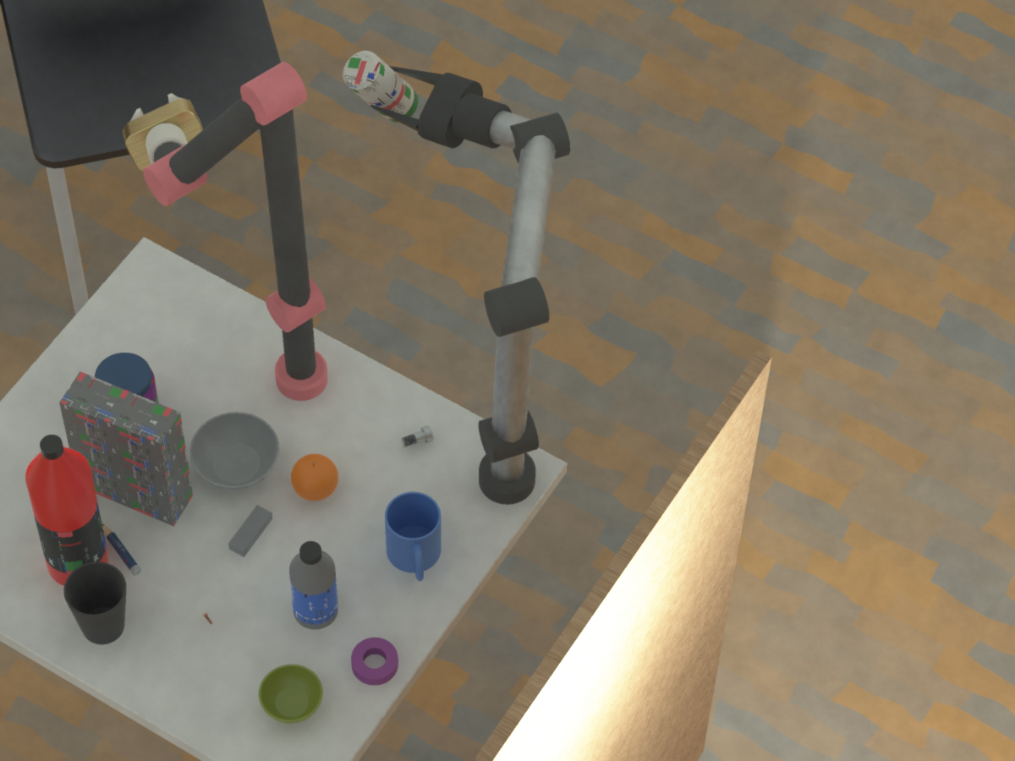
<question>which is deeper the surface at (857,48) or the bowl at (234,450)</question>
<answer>the surface at (857,48)</answer>
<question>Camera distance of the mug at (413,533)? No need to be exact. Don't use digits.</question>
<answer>three hundred ninety-four centimetres</answer>
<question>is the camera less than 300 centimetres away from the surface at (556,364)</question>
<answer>no</answer>
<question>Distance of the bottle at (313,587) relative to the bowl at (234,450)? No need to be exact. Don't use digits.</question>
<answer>thirty-four centimetres</answer>
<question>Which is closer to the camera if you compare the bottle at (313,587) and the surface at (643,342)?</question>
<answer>the bottle at (313,587)</answer>
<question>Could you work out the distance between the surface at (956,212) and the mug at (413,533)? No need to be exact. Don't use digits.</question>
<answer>one hundred sixty-one centimetres</answer>
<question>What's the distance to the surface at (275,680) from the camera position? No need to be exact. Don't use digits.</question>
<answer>three hundred seventy-nine centimetres</answer>
